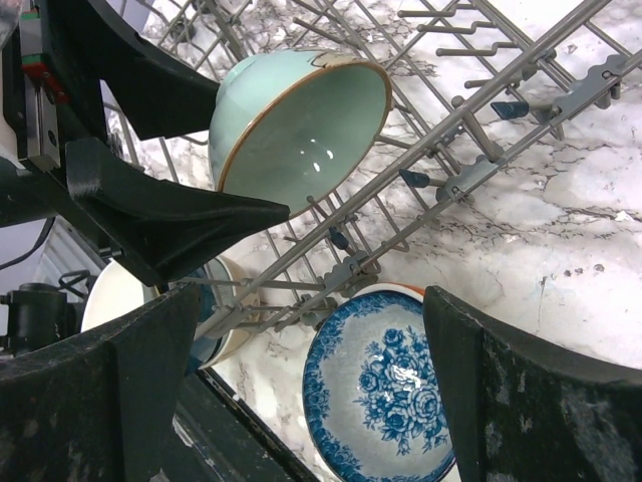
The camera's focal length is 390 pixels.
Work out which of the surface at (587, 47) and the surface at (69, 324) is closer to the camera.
The closer one is the surface at (587, 47).

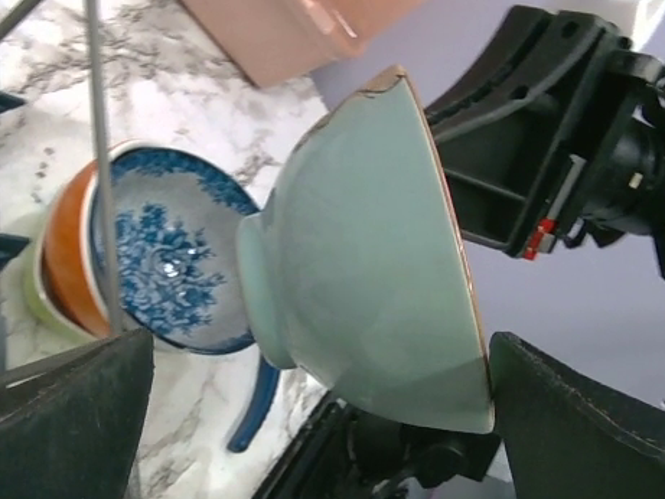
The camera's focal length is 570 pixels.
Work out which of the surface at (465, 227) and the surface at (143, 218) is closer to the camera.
The closer one is the surface at (465, 227).

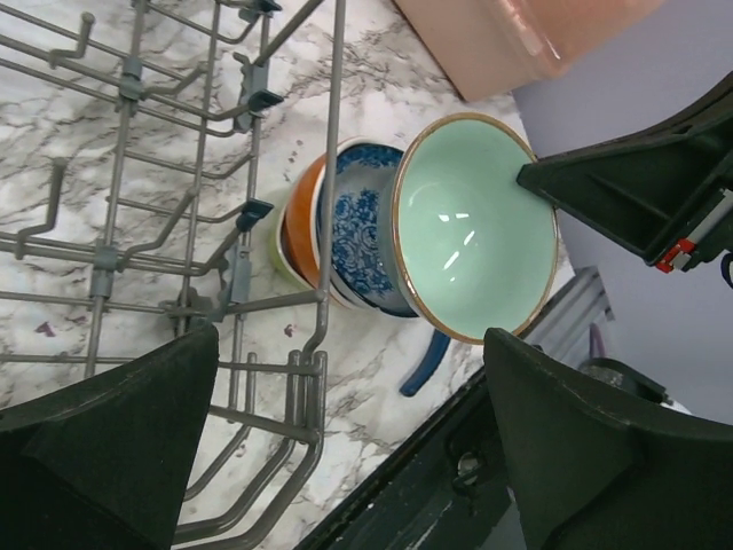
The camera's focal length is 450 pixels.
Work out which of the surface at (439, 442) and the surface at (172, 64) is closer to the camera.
The closer one is the surface at (172, 64).

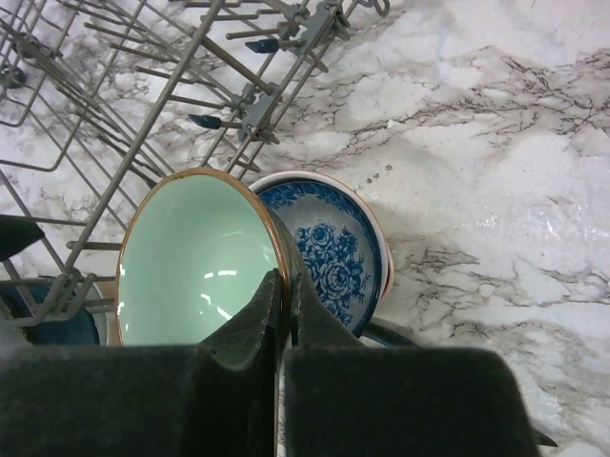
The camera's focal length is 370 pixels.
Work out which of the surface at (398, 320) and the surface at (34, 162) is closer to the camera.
The closer one is the surface at (398, 320).

